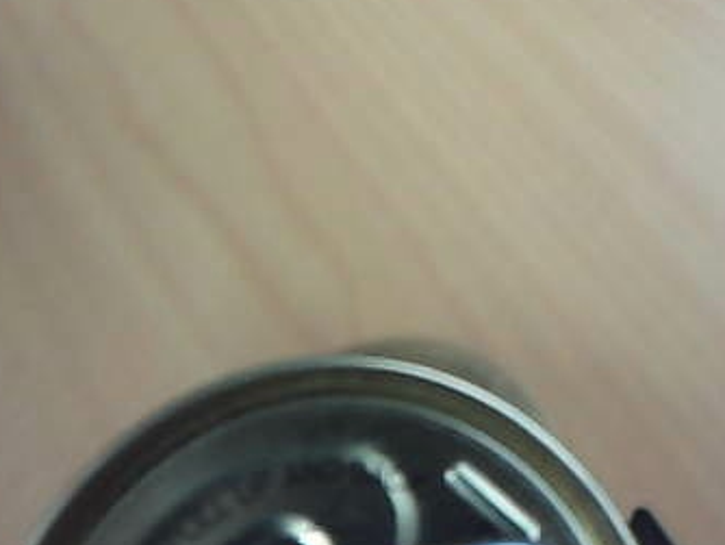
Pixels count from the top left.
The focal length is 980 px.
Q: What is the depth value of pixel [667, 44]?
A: 21.2 centimeters.
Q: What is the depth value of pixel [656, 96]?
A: 20.7 centimeters.
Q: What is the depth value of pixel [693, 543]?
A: 17.3 centimeters.
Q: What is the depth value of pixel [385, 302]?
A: 20.6 centimeters.
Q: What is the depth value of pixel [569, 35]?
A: 21.8 centimeters.
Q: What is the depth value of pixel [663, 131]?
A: 20.4 centimeters.
